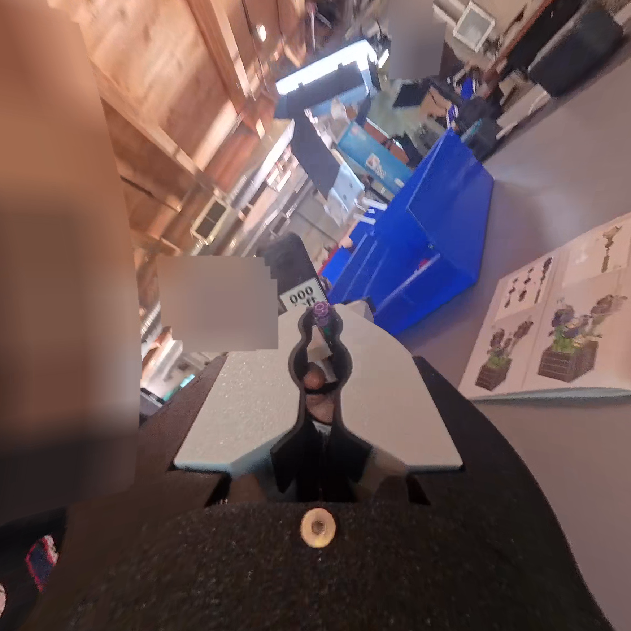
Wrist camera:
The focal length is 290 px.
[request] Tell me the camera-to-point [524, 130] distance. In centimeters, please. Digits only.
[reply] 46.1
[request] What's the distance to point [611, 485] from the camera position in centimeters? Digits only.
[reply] 10.1
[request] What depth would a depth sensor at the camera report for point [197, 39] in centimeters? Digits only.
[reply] 328.1
